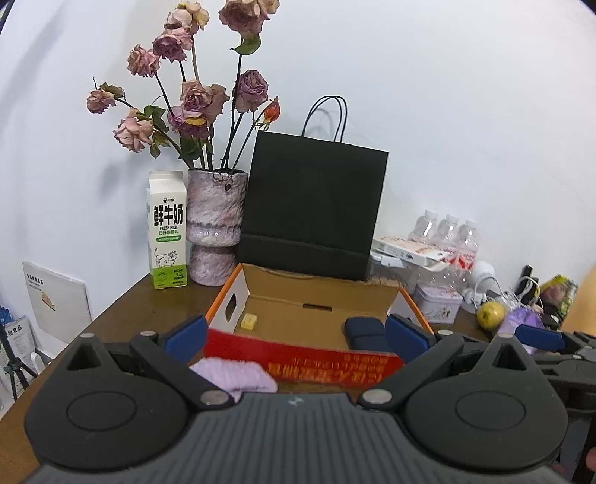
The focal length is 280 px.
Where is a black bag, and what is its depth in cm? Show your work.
Pixel: (313, 194)
Endpoints: (250, 172), (380, 195)
Span in pixels = sqrt((380 - 250)^2 + (195 - 172)^2) = 132 px
Actual span ≈ 24.9 cm
Distance = focal length * actual span / span in pixels = 280 * 24.9 / 132 = 52.8 cm
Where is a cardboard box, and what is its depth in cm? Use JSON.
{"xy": [303, 309], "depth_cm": 53.9}
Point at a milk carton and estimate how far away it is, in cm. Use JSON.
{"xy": [166, 192], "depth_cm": 47.3}
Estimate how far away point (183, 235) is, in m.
0.520
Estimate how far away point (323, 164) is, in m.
0.497
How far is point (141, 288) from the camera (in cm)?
50.9
